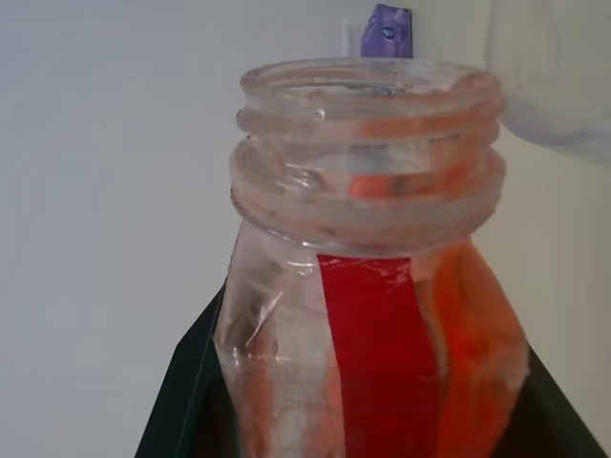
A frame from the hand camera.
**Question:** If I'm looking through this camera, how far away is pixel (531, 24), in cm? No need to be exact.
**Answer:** About 31 cm.

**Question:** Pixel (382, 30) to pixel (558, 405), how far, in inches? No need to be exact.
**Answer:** About 24 in.

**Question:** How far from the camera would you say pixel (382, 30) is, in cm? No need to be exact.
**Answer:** About 58 cm.

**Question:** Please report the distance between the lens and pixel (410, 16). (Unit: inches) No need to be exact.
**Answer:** About 24 in.

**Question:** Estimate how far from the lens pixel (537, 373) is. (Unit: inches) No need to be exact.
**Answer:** About 3 in.

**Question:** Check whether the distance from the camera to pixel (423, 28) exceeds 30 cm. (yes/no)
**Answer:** Yes.

